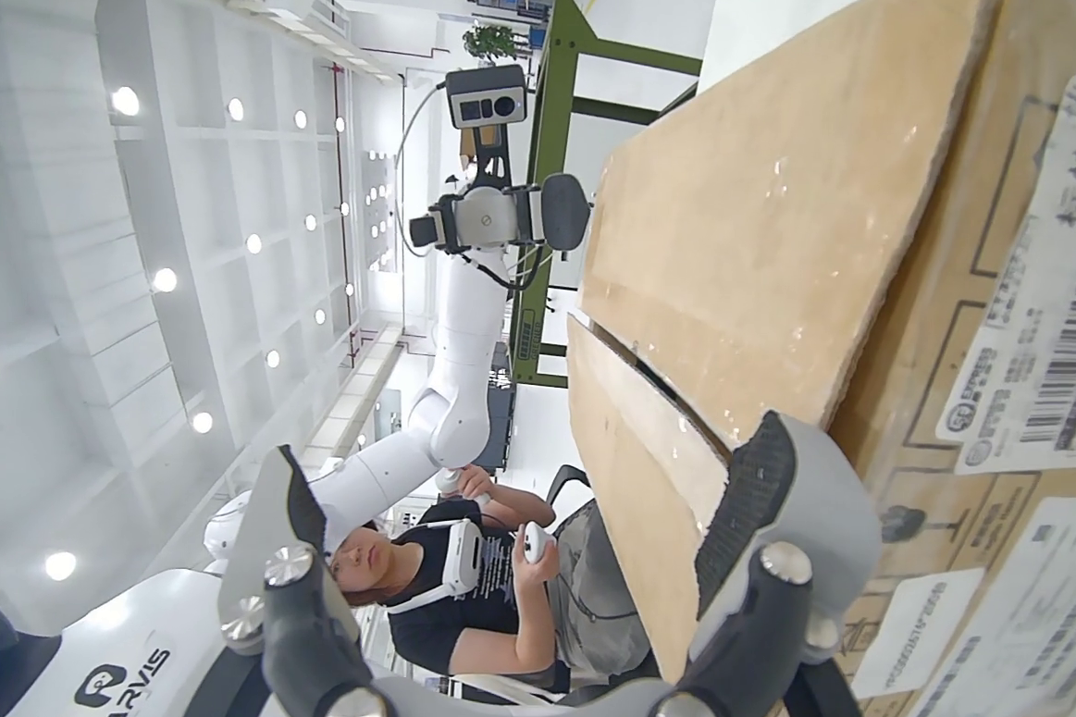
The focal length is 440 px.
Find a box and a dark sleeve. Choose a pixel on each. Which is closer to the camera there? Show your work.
Box: pixel (884, 235), depth ≈ 7.9 cm
Dark sleeve: pixel (425, 642), depth ≈ 87.1 cm
Compare the depths: 7.9 < 87.1
Answer: box
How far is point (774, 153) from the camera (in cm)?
11.5
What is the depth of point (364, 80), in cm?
632.2
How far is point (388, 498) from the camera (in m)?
0.607
